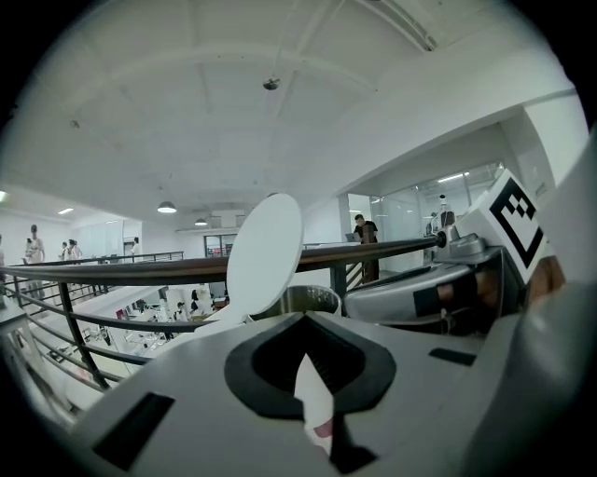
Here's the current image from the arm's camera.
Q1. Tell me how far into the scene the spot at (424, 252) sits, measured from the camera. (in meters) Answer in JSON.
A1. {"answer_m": 3.120}

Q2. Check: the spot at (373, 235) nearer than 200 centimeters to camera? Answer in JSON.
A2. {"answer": false}

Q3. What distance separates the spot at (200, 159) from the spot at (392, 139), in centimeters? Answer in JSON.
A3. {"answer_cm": 426.6}

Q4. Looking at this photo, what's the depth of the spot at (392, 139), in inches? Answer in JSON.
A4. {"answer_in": 62.4}

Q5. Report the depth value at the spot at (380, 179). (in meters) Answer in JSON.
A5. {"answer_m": 2.851}

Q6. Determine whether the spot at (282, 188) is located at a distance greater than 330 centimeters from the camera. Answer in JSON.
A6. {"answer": true}

